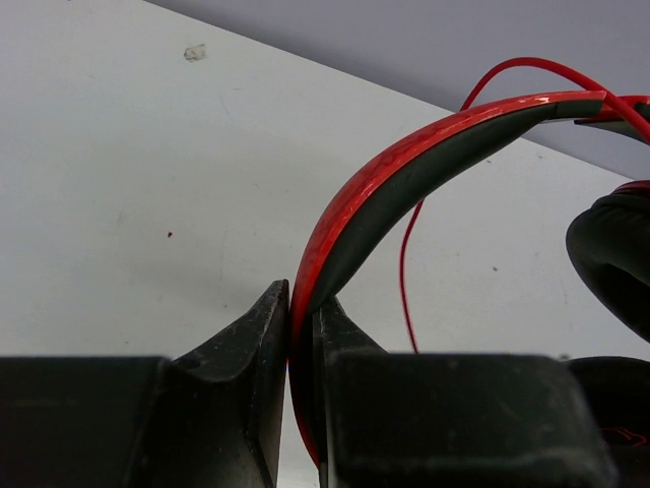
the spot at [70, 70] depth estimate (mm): 452
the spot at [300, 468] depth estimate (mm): 397
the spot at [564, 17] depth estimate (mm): 419
